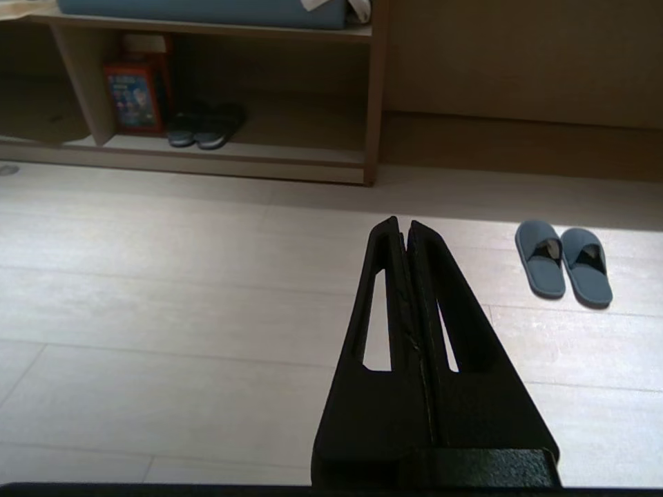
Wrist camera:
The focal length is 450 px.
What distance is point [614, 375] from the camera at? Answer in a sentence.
From where the picture was taken, point [614, 375] is about 0.84 metres away.

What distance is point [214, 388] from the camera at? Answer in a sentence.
From where the picture was taken, point [214, 388] is about 0.84 metres away.

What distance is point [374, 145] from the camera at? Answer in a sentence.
From where the picture was taken, point [374, 145] is about 1.27 metres away.

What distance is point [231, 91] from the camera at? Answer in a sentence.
From where the picture was taken, point [231, 91] is about 1.67 metres away.

